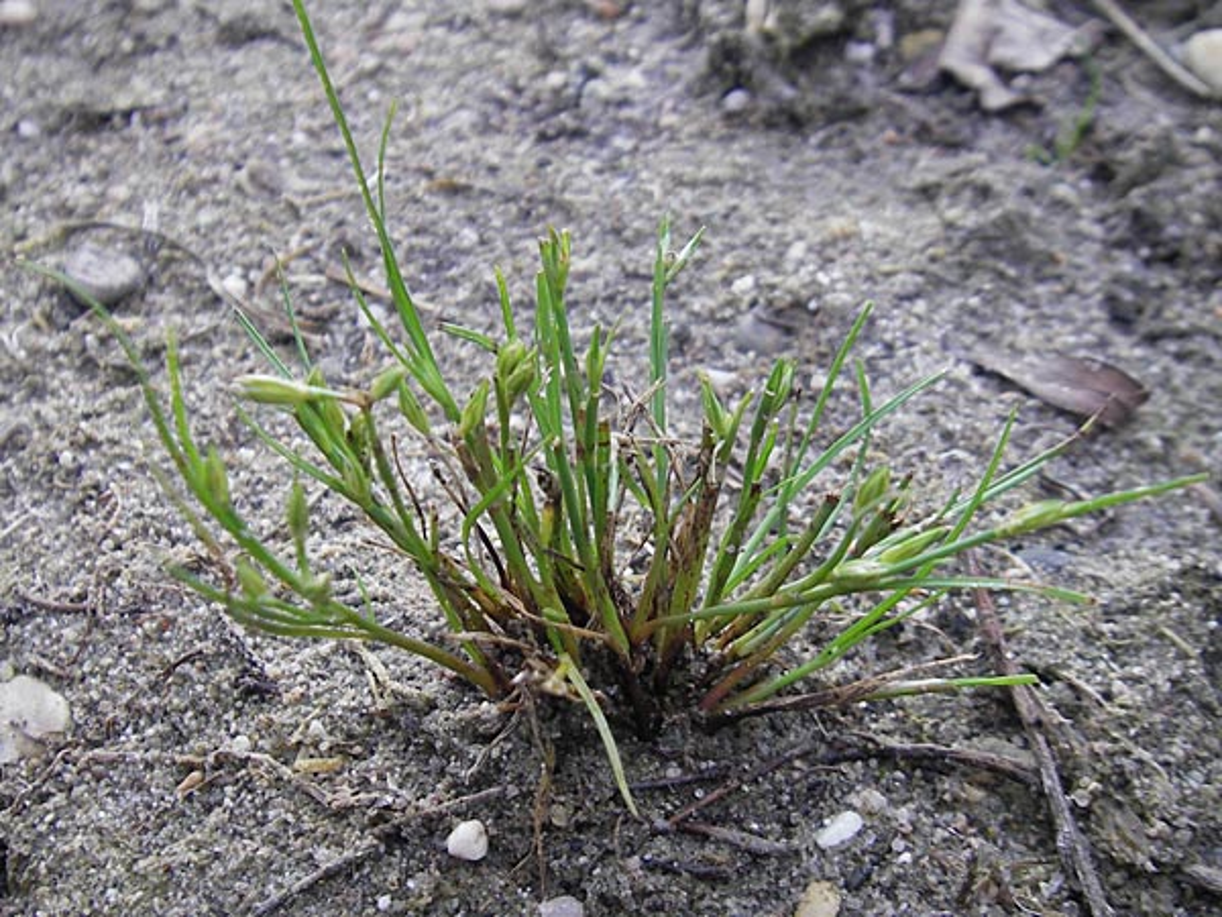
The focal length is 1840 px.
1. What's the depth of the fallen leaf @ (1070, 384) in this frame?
24.9 cm
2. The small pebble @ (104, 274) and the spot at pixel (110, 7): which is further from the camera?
The spot at pixel (110, 7)
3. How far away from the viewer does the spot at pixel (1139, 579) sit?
22.7 cm
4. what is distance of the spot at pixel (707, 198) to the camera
27.0 cm
